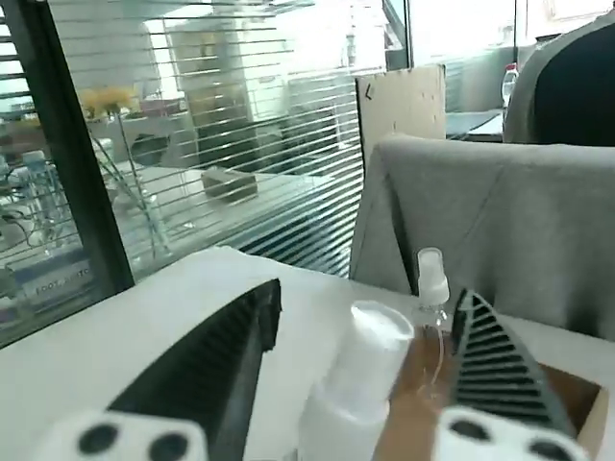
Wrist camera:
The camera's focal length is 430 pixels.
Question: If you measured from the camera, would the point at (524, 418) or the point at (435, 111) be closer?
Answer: the point at (524, 418)

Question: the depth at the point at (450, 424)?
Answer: approximately 77 mm

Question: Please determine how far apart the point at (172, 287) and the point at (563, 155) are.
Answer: approximately 557 mm

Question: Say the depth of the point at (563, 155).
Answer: approximately 363 mm

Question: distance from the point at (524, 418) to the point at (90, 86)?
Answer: approximately 685 mm

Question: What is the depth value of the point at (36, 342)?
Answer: approximately 573 mm

